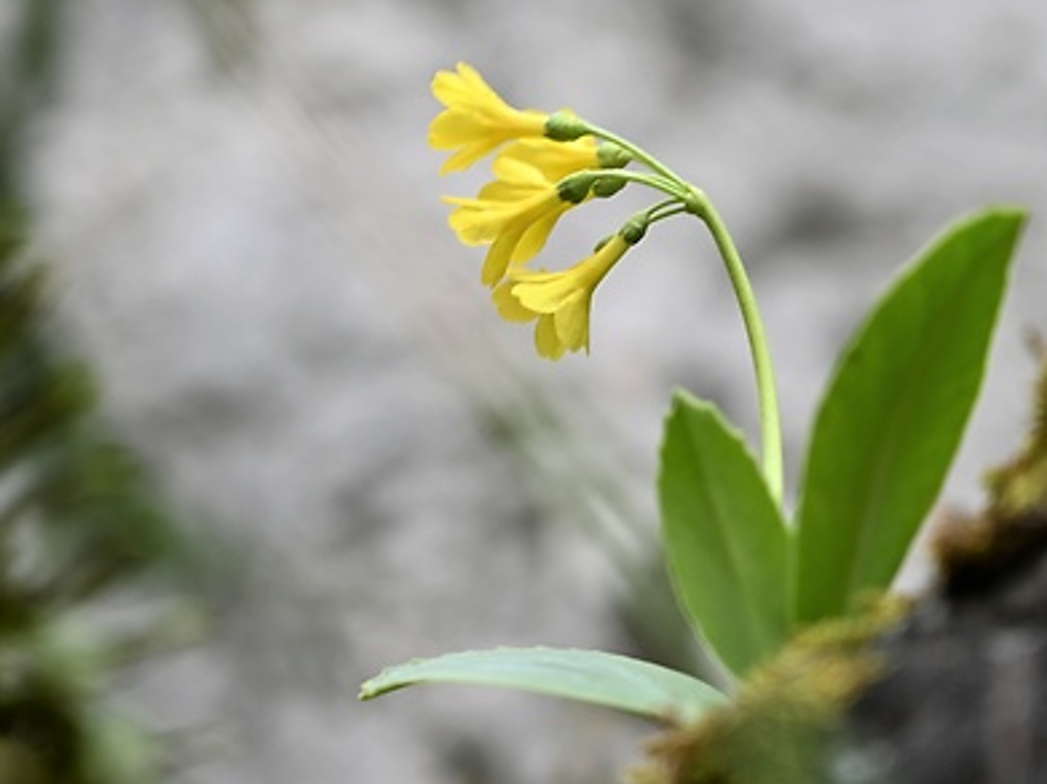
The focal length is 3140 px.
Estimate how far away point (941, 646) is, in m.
0.464
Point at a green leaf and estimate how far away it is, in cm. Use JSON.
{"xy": [901, 413], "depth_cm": 53.3}
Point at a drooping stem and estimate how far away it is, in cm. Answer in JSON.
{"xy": [740, 295], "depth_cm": 54.0}
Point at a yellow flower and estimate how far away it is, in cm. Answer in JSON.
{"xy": [558, 301], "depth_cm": 51.2}
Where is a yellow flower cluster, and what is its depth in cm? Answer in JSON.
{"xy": [523, 204], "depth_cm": 51.2}
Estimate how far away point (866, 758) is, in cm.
45.7
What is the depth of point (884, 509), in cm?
53.5
